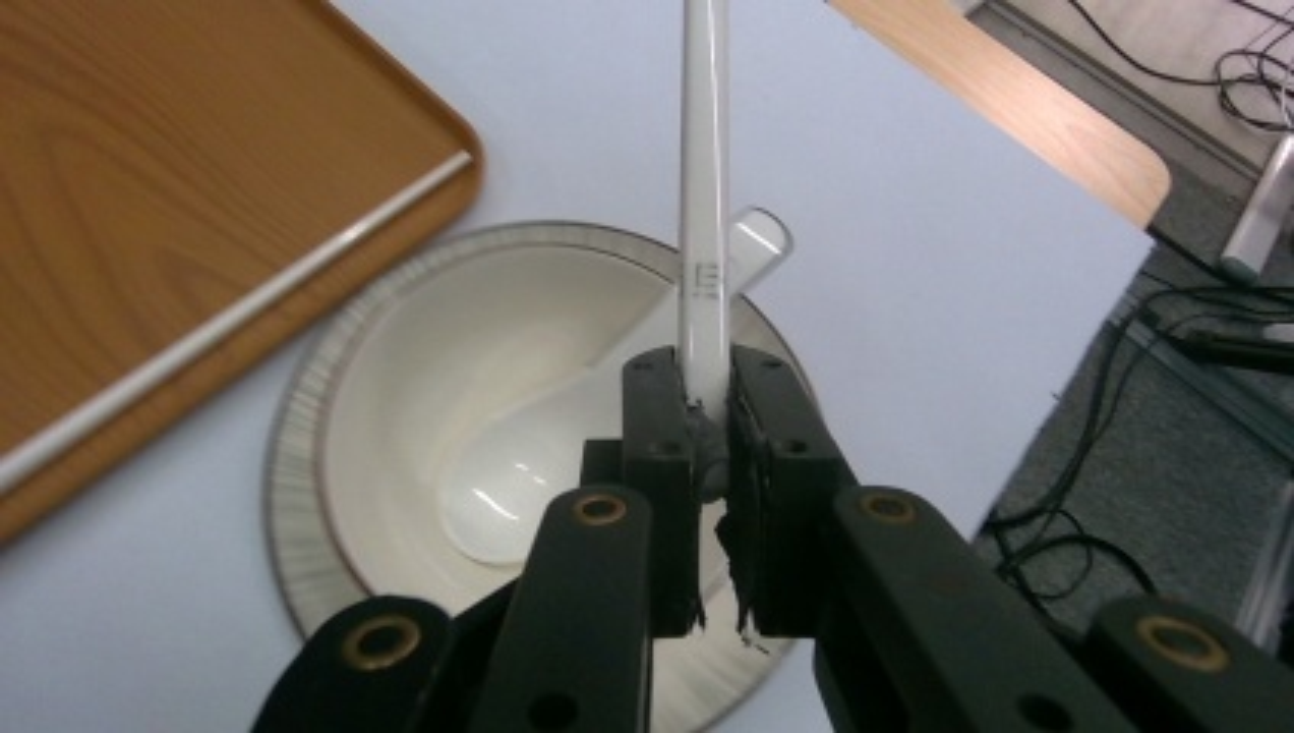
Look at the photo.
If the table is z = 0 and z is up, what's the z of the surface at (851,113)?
0.0cm.
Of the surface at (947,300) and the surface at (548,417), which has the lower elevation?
The surface at (947,300).
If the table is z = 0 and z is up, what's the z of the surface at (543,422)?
3.3cm.
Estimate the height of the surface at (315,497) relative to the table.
1.7cm.
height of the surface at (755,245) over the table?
9.0cm.
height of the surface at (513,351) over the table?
2.4cm.
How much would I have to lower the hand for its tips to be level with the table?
14.0cm.
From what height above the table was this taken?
24.2cm.
